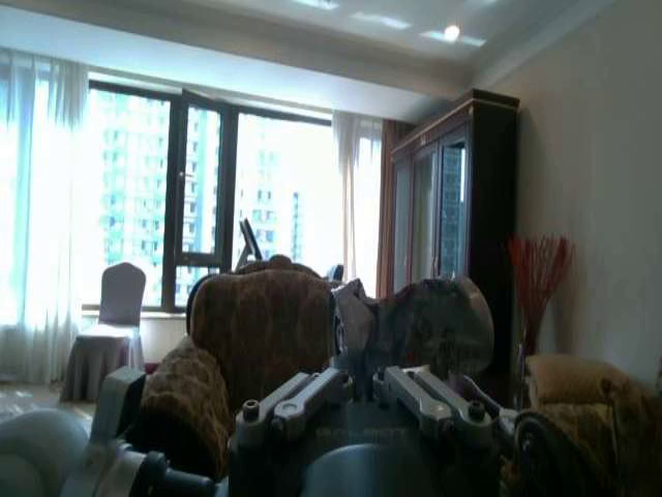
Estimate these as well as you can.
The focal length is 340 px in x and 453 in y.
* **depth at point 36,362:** 10.7 feet
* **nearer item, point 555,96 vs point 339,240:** point 555,96
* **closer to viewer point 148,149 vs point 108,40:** point 108,40
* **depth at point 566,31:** 7.5 feet
